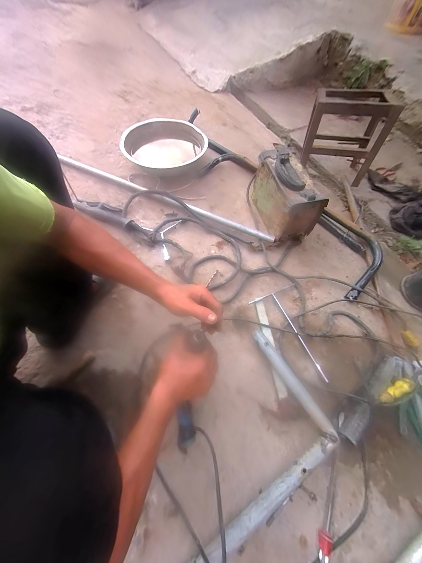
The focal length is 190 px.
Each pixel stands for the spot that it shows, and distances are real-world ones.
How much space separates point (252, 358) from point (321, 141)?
1.11 meters

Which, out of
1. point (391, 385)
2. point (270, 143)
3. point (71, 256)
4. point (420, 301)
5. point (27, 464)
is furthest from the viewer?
point (270, 143)

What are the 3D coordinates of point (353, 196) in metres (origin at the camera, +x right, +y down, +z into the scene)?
(0.659, -0.392, 0.902)

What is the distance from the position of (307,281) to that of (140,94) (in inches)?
63.26

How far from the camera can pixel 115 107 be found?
1240mm

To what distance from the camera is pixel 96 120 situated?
1.18 m

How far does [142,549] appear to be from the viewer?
1.294 ft

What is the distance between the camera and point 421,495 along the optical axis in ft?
1.47

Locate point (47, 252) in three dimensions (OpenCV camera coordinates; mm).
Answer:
(-467, -83, 555)

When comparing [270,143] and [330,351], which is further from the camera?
[270,143]

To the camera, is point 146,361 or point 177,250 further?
point 177,250

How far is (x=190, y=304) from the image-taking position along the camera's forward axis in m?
0.35

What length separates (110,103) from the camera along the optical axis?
126.9 centimetres

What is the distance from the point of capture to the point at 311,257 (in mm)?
742

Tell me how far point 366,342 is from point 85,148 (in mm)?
1485

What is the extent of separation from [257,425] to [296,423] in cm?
9.7

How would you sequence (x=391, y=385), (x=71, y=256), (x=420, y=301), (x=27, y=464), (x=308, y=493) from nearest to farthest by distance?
(x=27, y=464) → (x=71, y=256) → (x=308, y=493) → (x=391, y=385) → (x=420, y=301)

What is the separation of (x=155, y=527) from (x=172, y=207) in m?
0.92

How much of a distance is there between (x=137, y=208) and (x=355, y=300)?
89.0 cm

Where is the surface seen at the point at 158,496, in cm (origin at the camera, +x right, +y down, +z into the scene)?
(-11.5, 47.3, 42.8)

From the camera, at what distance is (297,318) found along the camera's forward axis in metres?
0.62

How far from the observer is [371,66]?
120.6 cm

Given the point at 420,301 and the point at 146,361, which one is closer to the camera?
the point at 146,361
